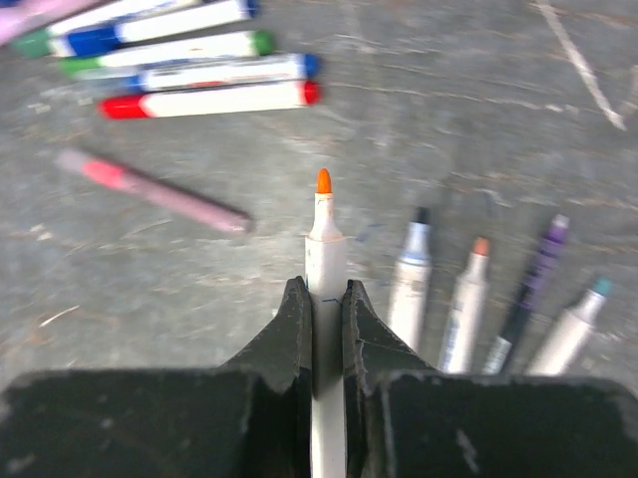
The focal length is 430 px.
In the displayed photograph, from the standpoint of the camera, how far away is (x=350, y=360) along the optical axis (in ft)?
0.271

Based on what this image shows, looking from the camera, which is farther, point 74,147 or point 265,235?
point 74,147

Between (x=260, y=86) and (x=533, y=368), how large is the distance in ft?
0.618

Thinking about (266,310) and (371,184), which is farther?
(266,310)

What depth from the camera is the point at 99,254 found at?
270 millimetres

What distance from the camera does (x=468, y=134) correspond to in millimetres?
196

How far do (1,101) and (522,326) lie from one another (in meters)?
0.326

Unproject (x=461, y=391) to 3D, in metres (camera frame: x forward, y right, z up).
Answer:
(0.033, 0.011, -0.012)

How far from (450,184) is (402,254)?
4.1 centimetres

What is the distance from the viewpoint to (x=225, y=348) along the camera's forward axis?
25.5 centimetres

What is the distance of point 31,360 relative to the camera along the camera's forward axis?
30.3cm

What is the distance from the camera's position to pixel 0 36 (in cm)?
24.4

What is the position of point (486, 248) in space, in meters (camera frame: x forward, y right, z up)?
(0.202, 0.080, -0.005)

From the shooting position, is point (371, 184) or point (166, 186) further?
point (166, 186)

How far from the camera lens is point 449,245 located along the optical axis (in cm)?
20.7

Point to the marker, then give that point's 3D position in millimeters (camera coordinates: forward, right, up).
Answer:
(325, 239), at (122, 2, 0)

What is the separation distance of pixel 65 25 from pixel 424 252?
223mm

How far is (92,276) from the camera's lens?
0.900 feet
